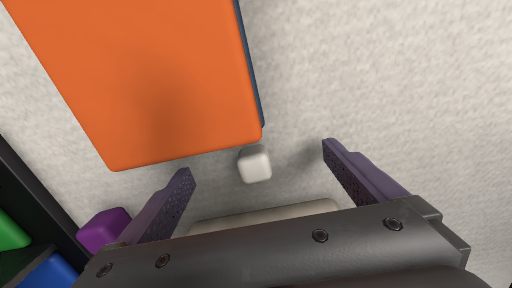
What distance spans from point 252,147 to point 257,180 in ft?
0.09

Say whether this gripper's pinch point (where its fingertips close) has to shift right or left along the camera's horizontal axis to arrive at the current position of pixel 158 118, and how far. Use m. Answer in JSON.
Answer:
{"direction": "left", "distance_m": 0.056}

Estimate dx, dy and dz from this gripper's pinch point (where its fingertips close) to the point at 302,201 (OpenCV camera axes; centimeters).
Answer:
(4.8, 4.3, 3.4)

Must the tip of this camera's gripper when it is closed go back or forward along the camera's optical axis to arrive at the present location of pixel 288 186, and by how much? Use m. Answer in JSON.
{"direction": "forward", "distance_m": 0.027}

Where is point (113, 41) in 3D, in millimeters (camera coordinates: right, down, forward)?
(-70, -50, 88)

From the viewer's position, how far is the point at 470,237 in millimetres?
207

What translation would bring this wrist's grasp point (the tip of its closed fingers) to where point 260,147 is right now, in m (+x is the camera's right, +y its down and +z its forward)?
(0.004, -0.014, -0.002)

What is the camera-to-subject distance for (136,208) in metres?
0.19

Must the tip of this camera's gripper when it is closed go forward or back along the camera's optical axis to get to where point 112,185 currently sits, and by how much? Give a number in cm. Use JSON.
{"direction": "forward", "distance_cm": 2.7}

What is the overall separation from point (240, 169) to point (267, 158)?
0.02 metres

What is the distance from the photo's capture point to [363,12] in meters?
0.12

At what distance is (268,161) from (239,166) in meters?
0.02

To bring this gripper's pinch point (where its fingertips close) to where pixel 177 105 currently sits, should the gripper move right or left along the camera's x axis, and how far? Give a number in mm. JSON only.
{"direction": "left", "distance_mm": 43}

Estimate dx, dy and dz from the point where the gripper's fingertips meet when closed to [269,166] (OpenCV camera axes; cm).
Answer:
(1.1, 0.1, -0.8)

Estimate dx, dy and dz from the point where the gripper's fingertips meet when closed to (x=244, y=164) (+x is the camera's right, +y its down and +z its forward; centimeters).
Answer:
(-0.9, -0.1, -1.2)

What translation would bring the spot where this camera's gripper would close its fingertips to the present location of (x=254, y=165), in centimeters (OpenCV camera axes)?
(-0.1, 0.0, -1.2)

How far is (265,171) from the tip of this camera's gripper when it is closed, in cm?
1.3

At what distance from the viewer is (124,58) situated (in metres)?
0.09

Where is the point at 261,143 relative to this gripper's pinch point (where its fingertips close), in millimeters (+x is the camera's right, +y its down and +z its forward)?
(5, -17, 9)

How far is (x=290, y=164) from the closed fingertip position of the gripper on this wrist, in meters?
0.04
